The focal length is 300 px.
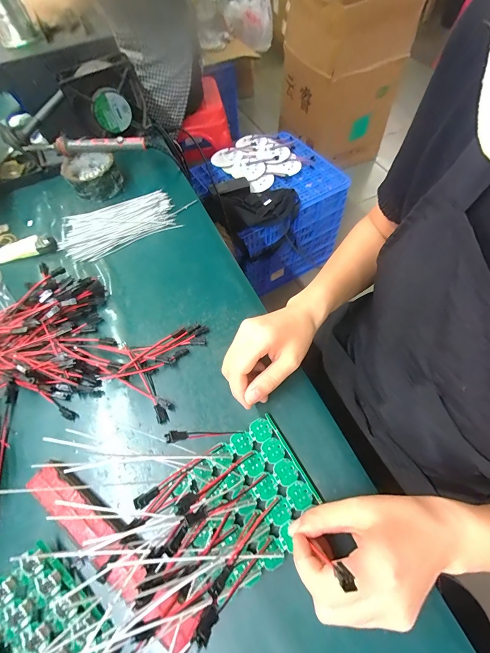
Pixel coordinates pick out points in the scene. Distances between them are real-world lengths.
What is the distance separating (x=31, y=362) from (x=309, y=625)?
1.218 feet

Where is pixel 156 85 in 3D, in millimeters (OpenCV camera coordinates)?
(-294, -807, 1001)

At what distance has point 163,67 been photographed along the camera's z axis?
1.034 metres

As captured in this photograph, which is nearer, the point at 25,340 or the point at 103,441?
the point at 103,441

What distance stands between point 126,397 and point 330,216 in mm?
999

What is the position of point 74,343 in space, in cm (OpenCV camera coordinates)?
(-20.5, 2.1, 36.1)

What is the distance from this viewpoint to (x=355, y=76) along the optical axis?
1.237 m

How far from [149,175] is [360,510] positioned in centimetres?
56.5

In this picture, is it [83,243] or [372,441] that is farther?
[83,243]

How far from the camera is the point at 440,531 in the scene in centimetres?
21.7

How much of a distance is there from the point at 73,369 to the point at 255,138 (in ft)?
3.692

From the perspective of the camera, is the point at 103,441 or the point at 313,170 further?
the point at 313,170

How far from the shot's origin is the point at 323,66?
1.140m

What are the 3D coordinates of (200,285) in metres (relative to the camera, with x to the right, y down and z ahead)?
(-0.059, -0.055, 0.403)

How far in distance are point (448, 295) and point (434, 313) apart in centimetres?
2.1

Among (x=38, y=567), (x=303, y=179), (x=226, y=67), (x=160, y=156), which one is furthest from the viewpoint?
(x=226, y=67)

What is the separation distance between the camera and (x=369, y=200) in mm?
1456

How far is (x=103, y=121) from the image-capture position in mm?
522

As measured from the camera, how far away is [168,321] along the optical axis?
0.378m

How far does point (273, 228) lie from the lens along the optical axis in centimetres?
95.9

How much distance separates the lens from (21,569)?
24.3cm

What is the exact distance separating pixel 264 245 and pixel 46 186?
622mm

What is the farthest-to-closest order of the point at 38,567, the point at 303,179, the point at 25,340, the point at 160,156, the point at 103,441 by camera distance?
the point at 303,179
the point at 160,156
the point at 25,340
the point at 103,441
the point at 38,567
